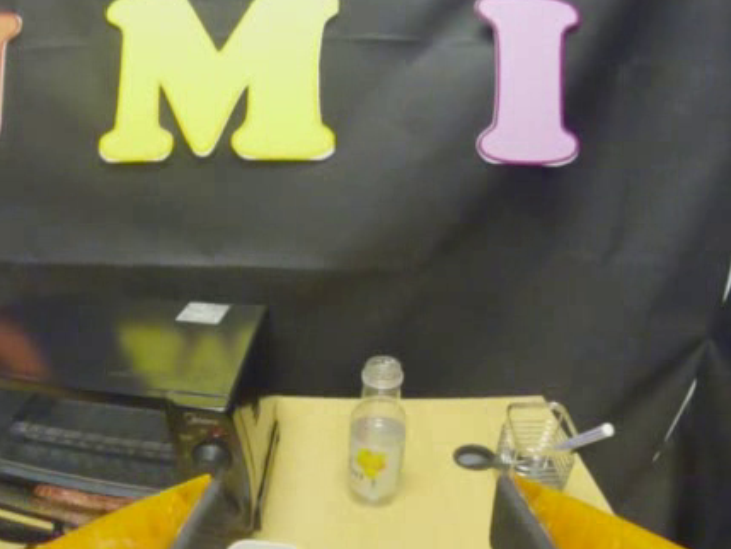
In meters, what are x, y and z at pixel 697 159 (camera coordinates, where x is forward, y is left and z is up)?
(0.801, -0.575, 0.226)

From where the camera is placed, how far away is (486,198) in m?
0.804

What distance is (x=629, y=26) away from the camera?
2.424ft

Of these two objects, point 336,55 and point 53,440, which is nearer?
point 53,440

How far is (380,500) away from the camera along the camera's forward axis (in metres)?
0.554

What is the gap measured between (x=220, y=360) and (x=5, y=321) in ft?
0.969

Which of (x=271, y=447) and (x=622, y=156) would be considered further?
(x=622, y=156)

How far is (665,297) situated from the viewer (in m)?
0.862

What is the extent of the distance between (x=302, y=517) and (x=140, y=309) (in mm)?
328

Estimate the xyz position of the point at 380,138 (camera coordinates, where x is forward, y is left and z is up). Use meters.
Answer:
(0.779, -0.023, 0.225)

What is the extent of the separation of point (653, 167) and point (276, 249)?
635 mm

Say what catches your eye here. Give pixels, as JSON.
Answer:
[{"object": "clear bottle", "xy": [375, 452]}]

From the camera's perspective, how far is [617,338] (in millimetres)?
882

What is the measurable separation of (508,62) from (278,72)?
34.3 centimetres

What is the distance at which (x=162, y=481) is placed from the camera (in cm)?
51.5

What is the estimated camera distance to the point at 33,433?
53.8 cm

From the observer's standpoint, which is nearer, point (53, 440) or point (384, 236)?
point (53, 440)

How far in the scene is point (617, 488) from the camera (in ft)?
3.236
